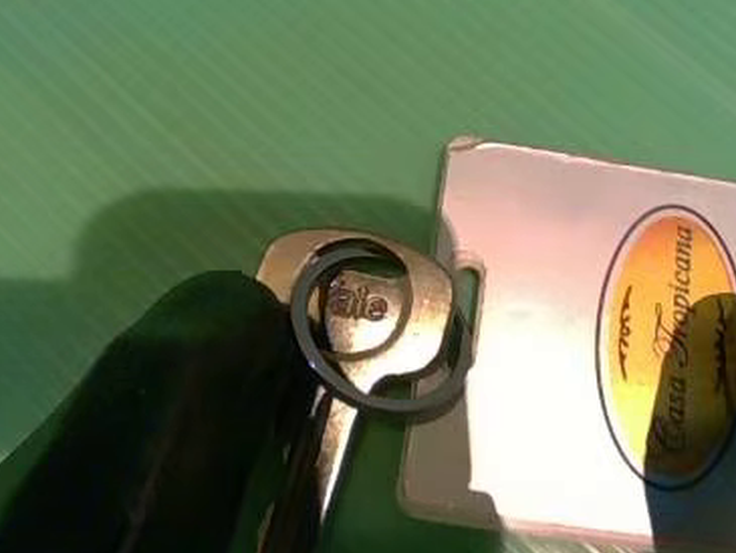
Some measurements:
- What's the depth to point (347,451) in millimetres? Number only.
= 99
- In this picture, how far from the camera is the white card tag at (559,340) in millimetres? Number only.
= 104
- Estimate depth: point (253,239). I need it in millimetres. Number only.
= 112
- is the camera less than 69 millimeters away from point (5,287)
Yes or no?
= No.
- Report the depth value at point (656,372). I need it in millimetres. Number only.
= 103
